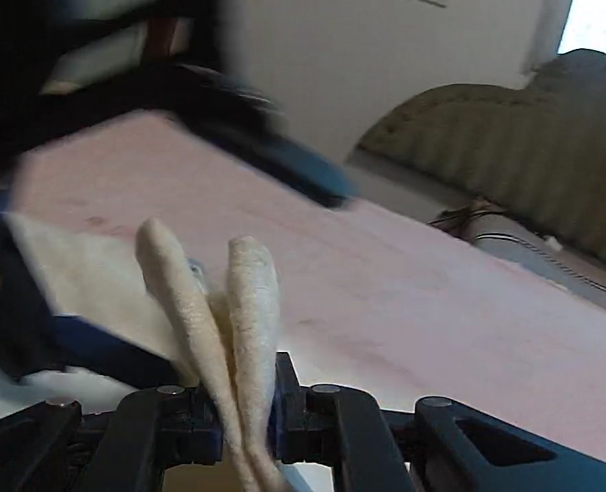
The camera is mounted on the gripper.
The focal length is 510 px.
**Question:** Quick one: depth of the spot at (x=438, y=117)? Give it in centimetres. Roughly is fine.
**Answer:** about 146 centimeters

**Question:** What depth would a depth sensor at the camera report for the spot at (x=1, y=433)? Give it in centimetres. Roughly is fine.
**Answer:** about 7 centimeters

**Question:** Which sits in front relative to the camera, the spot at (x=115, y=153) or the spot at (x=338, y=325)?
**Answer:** the spot at (x=338, y=325)

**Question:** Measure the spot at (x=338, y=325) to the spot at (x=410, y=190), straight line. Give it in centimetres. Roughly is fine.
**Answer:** about 124 centimeters

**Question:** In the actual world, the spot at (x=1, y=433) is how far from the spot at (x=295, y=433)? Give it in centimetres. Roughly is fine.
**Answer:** about 5 centimeters

